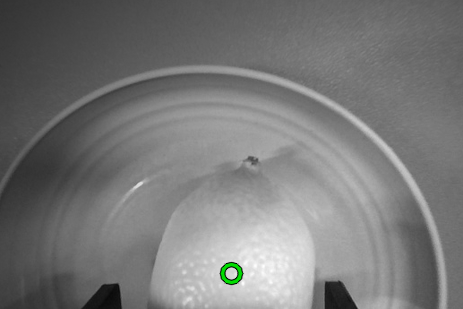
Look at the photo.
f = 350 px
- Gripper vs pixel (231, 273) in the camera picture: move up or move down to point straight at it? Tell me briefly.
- Up, in its own frame.
